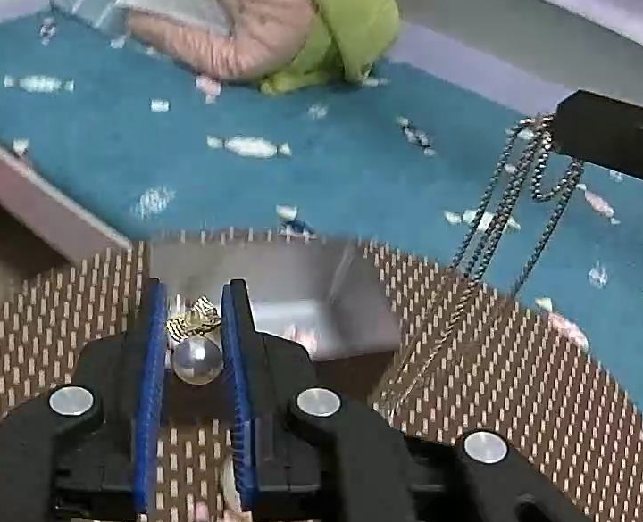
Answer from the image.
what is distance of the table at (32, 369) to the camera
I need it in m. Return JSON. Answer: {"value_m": 0.309}
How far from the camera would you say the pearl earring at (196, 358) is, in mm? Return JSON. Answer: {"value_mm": 122}
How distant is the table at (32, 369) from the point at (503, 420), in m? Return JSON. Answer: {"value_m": 0.325}
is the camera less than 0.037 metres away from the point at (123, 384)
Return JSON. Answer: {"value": false}
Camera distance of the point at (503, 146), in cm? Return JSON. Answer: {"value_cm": 139.9}
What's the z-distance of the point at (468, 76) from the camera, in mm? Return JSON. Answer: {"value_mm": 1640}
